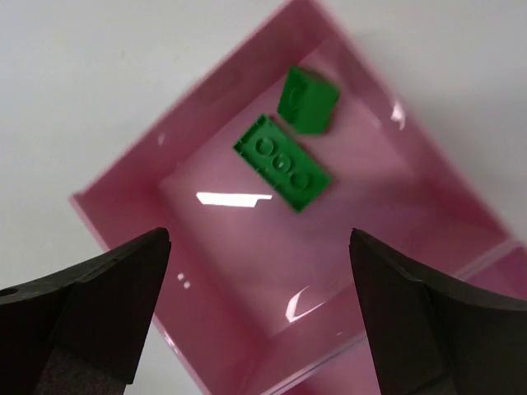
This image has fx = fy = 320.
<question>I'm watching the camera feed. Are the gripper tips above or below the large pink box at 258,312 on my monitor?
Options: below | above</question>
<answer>above</answer>
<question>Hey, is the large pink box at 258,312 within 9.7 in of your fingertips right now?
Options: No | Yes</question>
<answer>Yes</answer>
